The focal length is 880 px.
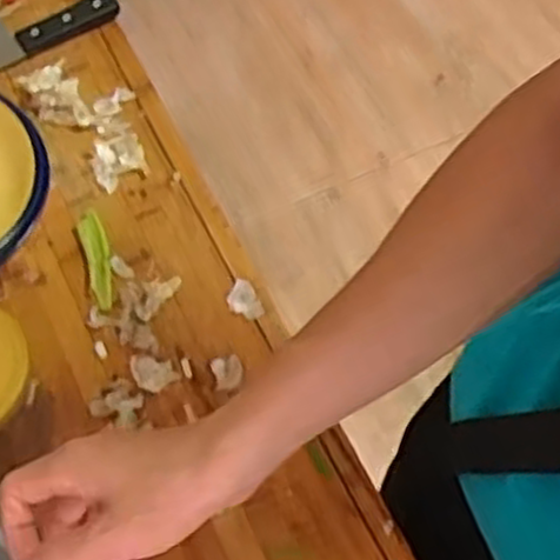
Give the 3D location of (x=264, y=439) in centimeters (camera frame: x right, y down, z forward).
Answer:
(-0.8, 7.4, 43.0)

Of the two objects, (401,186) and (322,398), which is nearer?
(322,398)

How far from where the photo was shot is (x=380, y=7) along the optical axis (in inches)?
68.59

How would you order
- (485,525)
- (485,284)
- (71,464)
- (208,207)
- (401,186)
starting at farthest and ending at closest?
(401,186), (208,207), (485,525), (71,464), (485,284)

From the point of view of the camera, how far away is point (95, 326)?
662 mm

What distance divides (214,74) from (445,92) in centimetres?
44.3

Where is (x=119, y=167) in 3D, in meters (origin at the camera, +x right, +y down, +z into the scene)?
(-0.132, -0.092, 0.714)

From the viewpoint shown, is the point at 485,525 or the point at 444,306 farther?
the point at 485,525

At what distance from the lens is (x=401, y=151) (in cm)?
160.0

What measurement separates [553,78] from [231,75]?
135.7 cm

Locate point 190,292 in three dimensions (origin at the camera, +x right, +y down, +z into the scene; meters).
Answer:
(-0.069, 0.009, 0.683)

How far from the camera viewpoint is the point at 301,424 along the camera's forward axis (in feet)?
1.425

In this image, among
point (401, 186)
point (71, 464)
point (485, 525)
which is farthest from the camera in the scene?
point (401, 186)

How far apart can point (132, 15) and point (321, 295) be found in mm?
670

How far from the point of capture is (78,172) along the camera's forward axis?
0.715m

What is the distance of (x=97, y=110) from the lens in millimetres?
735

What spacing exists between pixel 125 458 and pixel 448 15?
4.789ft

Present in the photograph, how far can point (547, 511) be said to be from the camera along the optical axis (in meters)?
0.496

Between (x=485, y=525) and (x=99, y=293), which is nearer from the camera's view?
(x=485, y=525)

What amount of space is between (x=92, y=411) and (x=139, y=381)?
39 mm

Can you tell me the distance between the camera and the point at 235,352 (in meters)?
0.661

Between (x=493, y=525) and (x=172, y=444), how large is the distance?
21.6 centimetres

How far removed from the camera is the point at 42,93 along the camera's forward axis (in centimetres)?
72.5
